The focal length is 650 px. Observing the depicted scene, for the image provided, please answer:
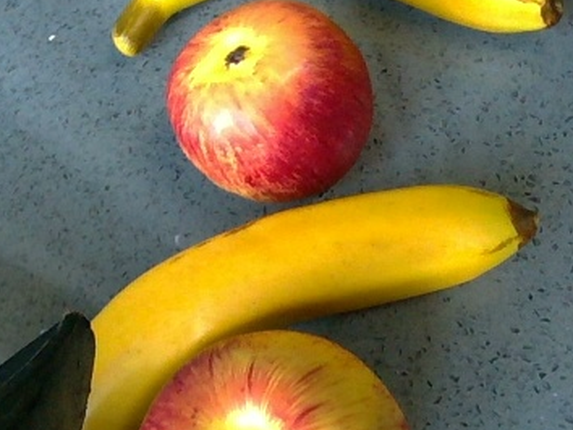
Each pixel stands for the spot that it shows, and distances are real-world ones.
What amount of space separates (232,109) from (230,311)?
63 mm

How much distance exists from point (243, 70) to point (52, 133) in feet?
0.467

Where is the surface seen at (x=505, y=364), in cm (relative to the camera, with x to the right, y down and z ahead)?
(7.1, 4.8, 20.8)

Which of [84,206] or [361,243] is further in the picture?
[84,206]

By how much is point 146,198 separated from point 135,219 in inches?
0.40

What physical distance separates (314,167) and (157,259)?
0.270ft

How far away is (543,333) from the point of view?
0.684 feet

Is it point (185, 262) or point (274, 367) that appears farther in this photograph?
point (185, 262)

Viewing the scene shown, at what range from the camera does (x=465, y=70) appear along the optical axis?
0.255m

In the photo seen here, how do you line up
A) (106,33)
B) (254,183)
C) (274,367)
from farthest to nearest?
(106,33), (254,183), (274,367)

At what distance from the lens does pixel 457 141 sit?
0.799ft

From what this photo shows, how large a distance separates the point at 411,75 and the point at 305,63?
7.5 cm

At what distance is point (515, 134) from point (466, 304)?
2.64 inches

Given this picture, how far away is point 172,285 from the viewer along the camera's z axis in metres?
0.206

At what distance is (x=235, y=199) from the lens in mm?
261

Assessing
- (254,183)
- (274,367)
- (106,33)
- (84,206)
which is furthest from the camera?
(106,33)

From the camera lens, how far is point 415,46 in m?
0.266

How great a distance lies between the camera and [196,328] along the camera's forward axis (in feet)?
0.660

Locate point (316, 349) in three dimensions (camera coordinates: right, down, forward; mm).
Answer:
(8, 35, 167)

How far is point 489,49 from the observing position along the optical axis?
256 mm

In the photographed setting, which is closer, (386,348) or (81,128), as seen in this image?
(386,348)

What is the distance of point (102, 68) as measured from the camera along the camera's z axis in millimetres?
314

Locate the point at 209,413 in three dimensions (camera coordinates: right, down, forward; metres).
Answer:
(-0.019, 0.048, 0.158)
